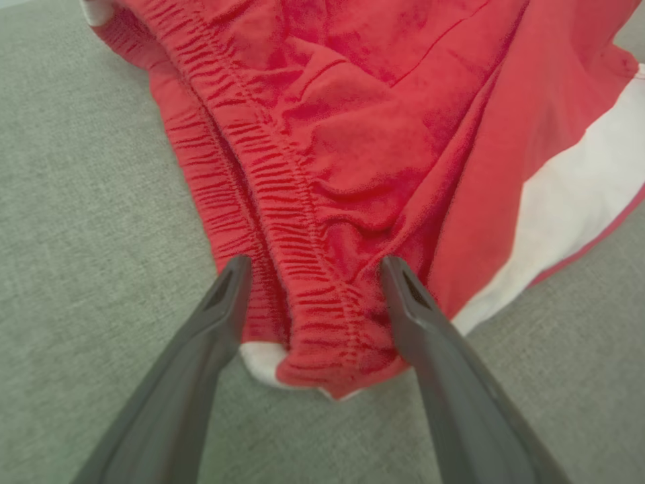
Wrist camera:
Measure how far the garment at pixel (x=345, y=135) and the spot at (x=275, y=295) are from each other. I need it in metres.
Roughly 0.063 metres
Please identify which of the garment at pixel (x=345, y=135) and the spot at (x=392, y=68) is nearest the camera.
The garment at pixel (x=345, y=135)
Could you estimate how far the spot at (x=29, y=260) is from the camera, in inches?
Roughly 3.9 inches
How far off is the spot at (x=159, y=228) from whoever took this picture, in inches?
Roughly 4.4 inches
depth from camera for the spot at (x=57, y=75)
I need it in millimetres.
Roughly 150 millimetres
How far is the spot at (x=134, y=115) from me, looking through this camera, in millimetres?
Roughly 138 millimetres
